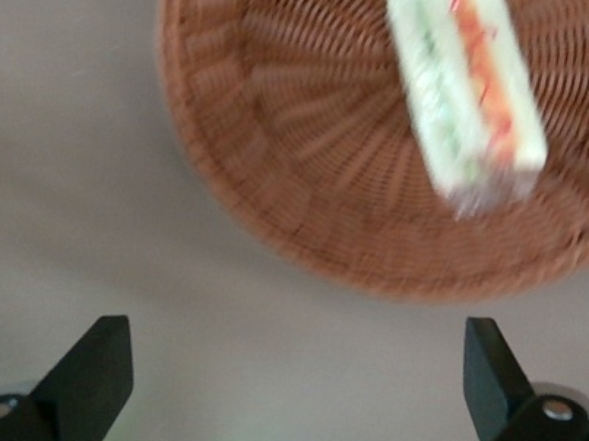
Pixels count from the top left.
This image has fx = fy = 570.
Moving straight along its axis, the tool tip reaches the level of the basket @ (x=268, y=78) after 20.6 cm.
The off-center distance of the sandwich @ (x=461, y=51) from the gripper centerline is 6.4 cm right.
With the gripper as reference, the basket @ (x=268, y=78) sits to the left.
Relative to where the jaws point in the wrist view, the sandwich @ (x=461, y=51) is 7.7 cm up.
